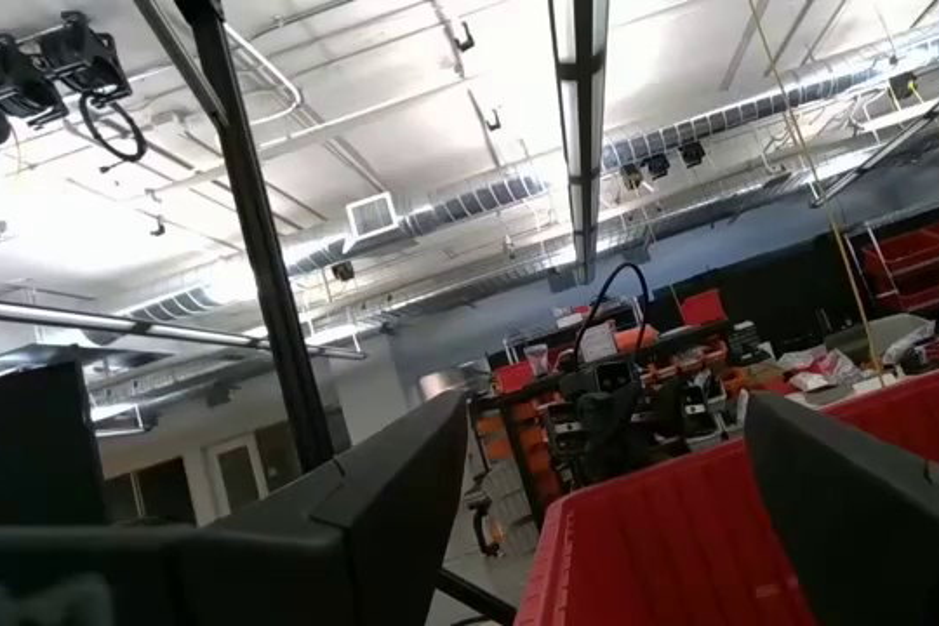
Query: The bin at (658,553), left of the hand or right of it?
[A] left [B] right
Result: B
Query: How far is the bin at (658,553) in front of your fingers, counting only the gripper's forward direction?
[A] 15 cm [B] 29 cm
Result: B
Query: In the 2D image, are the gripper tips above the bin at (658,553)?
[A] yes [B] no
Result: A
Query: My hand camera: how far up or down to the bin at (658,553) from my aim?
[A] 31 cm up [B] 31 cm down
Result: B
